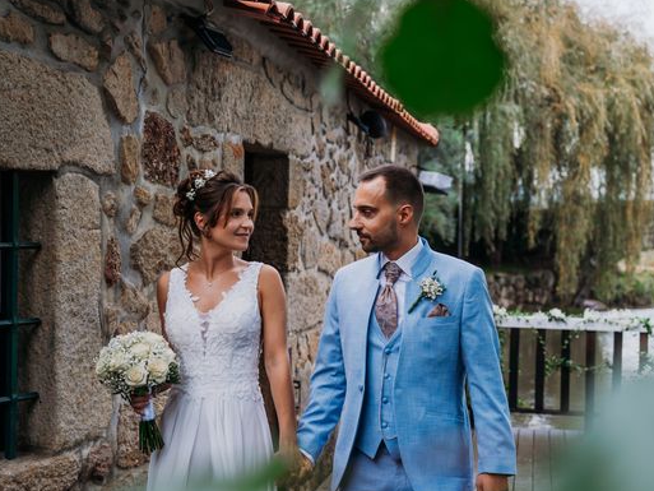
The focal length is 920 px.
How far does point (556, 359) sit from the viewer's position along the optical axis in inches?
231

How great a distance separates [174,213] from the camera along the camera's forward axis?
320cm

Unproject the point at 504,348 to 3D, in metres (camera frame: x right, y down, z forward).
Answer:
(1.26, 0.73, 6.50)

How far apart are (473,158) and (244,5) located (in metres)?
7.98

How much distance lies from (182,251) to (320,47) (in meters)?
0.99

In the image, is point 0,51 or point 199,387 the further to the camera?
point 199,387

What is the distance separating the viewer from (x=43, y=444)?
2.74 meters

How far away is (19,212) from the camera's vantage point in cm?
270

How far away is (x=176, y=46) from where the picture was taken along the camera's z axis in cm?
327

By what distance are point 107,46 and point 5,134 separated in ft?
1.90

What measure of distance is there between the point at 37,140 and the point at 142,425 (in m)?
0.93

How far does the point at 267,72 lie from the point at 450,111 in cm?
379

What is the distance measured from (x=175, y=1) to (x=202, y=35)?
15 centimetres

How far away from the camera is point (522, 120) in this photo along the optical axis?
9.83 m

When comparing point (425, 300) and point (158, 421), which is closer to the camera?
point (425, 300)

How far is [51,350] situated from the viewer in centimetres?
272

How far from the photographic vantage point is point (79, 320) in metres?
2.81

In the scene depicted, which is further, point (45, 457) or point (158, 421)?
point (158, 421)

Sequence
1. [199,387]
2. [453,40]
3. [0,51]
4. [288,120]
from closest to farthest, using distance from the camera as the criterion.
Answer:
[453,40] < [0,51] < [199,387] < [288,120]

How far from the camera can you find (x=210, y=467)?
25cm

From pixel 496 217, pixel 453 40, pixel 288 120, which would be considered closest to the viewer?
pixel 453 40

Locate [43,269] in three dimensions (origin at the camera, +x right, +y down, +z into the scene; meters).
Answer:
(-0.83, 0.07, 2.70)

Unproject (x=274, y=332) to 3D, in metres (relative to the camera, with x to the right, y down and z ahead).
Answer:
(-0.17, 0.28, 2.99)
